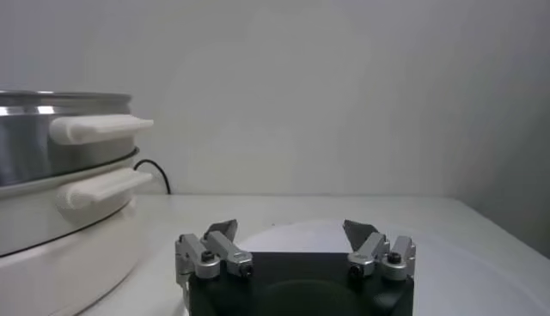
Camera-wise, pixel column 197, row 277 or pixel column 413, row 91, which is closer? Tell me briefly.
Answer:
Going with pixel column 197, row 277.
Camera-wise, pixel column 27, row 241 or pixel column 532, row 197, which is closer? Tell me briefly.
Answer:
Going with pixel column 27, row 241.
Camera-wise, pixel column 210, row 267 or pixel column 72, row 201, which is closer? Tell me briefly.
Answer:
Going with pixel column 210, row 267.
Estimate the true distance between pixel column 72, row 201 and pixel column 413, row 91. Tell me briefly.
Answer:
I get 57.2 cm.
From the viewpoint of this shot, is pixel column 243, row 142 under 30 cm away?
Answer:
no
